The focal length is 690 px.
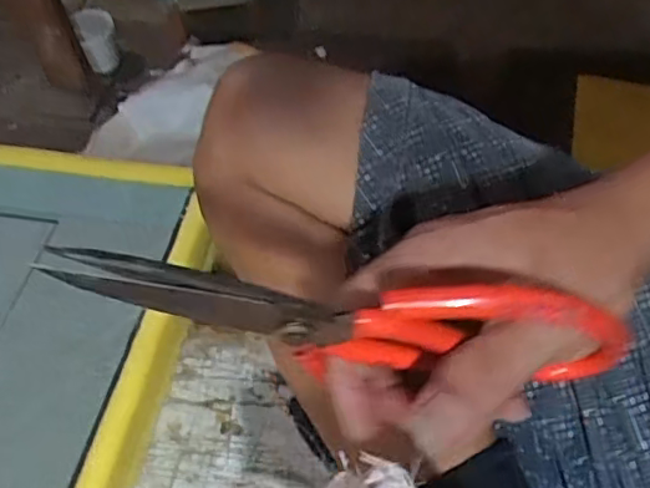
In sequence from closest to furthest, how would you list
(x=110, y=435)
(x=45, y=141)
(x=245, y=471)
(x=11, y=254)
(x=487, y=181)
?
1. (x=487, y=181)
2. (x=110, y=435)
3. (x=245, y=471)
4. (x=11, y=254)
5. (x=45, y=141)

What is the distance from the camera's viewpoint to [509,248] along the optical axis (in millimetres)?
248

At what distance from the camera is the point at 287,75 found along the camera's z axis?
0.42 m

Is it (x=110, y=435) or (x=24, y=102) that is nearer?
(x=110, y=435)

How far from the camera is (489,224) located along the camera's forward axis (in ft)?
0.83

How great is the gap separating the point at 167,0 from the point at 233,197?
4.535ft

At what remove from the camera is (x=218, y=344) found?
1.764 ft

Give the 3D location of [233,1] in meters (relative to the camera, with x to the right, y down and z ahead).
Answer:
(-0.220, -0.582, 1.667)

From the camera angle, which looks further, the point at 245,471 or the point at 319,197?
the point at 245,471

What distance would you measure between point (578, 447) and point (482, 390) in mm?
179

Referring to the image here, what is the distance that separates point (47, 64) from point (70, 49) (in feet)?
0.26

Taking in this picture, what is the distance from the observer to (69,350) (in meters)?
0.51

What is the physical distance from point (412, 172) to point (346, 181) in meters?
0.04

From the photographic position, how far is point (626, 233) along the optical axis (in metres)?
0.25

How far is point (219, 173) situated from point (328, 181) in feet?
0.25

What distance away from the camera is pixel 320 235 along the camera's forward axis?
0.41 meters

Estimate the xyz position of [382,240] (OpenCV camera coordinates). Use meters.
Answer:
(0.033, -0.002, 0.394)

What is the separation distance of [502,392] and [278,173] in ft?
0.76

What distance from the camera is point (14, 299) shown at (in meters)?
0.53

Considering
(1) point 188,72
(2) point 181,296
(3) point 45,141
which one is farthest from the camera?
(3) point 45,141

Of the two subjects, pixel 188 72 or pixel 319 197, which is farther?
pixel 188 72

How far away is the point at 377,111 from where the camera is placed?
0.41 metres

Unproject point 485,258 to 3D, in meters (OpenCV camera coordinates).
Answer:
(0.057, 0.005, 0.249)
